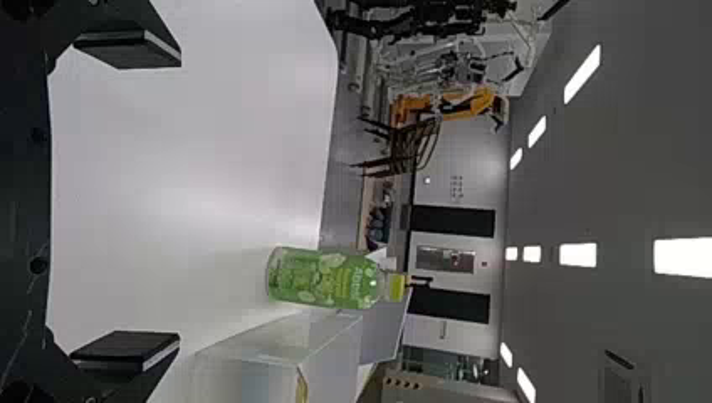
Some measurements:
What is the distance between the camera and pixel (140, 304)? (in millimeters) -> 235 millimeters
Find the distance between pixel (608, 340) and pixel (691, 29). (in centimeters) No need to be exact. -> 289 centimeters
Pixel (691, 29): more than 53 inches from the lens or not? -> yes
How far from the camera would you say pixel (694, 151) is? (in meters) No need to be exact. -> 2.72 meters
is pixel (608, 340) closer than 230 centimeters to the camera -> no
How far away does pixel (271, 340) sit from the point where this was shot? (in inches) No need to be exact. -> 14 inches
